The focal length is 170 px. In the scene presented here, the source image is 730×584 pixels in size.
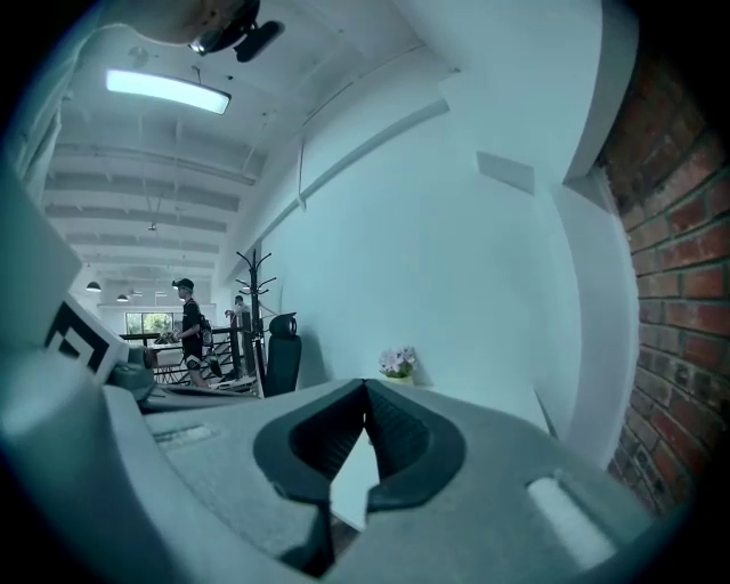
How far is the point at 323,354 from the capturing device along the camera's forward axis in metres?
1.198

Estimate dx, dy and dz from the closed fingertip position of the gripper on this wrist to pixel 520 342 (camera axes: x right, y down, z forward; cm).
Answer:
(58.7, 13.4, 40.0)

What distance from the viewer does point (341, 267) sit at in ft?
3.659

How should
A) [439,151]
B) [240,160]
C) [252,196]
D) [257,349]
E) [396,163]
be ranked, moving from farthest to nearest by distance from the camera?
[252,196] → [240,160] → [257,349] → [396,163] → [439,151]

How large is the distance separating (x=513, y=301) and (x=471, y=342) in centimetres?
23.1

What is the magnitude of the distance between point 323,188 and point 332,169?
0.192 metres

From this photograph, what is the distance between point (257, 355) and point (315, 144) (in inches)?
82.00

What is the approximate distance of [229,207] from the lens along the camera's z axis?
3.148 m

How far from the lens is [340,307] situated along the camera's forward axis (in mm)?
1102

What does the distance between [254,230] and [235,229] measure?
1718 mm

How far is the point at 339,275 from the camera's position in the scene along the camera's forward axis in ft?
3.690

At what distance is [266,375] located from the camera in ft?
3.965

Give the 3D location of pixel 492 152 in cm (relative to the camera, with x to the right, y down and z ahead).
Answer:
(47.4, -52.8, 45.4)

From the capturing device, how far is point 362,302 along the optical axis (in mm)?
991

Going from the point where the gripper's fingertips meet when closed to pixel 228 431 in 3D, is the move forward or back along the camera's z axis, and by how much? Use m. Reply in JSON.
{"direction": "back", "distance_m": 0.063}

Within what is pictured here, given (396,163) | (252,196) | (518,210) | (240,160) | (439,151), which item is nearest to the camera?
(518,210)

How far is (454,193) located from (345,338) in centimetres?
99.8

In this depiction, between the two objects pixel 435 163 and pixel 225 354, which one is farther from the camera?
pixel 225 354

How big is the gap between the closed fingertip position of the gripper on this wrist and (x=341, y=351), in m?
1.036

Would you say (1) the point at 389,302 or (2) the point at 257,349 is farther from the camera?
(2) the point at 257,349

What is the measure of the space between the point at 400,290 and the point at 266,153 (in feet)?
10.814

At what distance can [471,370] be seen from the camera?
2.012 ft

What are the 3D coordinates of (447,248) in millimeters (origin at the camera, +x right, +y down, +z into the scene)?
(361, -197, 708)

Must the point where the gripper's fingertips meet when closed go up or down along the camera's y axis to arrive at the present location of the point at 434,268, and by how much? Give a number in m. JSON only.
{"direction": "up", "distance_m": 0.162}

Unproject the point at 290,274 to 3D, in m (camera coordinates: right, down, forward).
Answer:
(-0.712, -0.174, 1.552)

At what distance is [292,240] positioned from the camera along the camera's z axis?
5.174ft
